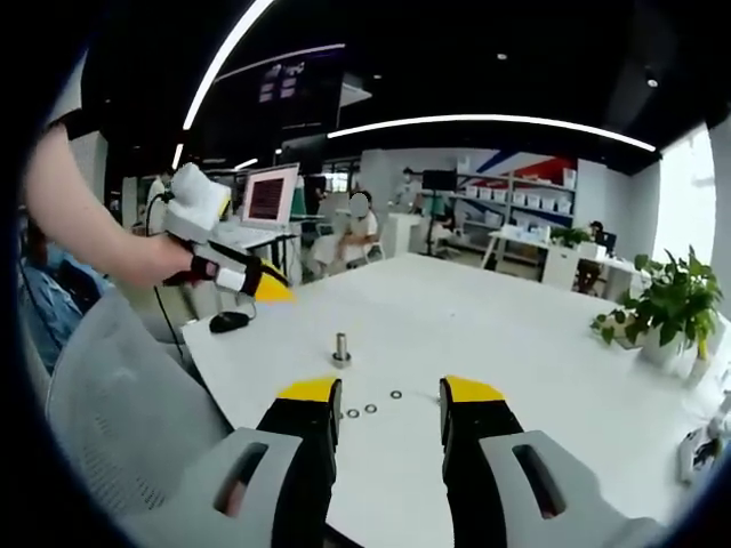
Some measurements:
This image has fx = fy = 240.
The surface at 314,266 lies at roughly 244 centimetres from the camera.
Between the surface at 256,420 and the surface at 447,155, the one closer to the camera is the surface at 256,420.
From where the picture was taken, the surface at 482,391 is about 9 centimetres away.
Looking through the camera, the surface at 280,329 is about 53 centimetres away.
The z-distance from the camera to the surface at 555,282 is 233 centimetres.
